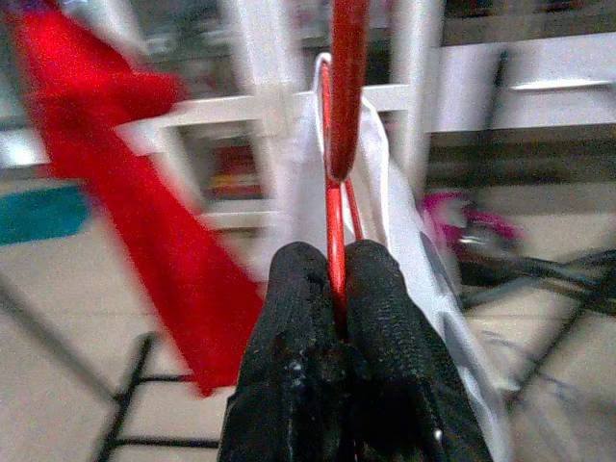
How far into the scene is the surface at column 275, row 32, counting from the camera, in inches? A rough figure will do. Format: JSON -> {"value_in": 31}
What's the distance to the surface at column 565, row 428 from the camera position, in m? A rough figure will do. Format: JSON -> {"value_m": 0.75}
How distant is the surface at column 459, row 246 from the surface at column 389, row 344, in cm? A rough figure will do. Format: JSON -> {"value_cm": 89}
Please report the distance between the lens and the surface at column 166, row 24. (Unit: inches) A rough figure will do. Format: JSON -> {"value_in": 34}
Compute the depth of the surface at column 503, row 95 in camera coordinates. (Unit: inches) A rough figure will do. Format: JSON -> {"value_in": 31}
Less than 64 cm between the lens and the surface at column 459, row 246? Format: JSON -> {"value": false}
